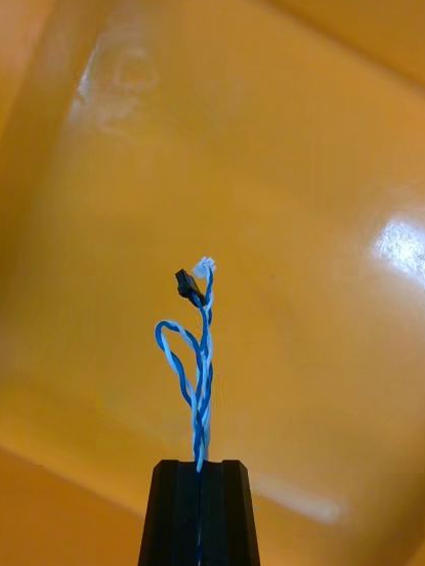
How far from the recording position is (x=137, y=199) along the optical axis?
0.198 meters

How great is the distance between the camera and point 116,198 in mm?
198

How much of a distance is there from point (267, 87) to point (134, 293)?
11.8cm

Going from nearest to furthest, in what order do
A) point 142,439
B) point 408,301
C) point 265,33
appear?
point 265,33 → point 408,301 → point 142,439

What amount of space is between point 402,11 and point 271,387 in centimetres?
17.9

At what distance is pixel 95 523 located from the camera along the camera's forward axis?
0.220 meters

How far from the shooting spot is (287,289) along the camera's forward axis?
0.206m

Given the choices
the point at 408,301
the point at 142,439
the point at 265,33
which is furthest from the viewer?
the point at 142,439

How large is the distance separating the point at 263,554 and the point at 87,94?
0.894ft

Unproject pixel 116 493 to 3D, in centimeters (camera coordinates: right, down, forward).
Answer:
(-5.6, 12.3, 23.6)

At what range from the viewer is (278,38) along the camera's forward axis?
181mm

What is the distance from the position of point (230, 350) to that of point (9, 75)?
171mm

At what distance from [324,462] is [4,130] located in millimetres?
241

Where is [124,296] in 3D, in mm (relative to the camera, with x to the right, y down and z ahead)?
(-46, 7, 209)

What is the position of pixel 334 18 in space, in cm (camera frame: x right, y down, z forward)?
(5.3, -11.5, 17.4)

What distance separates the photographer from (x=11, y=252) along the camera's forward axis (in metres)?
0.205

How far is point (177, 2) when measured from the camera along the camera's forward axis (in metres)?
0.178

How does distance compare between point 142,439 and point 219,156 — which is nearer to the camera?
point 219,156

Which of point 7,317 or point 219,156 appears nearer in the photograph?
point 219,156

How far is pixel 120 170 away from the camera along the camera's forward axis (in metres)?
0.195

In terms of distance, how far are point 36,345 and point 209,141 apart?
0.460 feet

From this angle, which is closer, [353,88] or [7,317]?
[353,88]

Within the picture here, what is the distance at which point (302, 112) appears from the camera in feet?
0.615
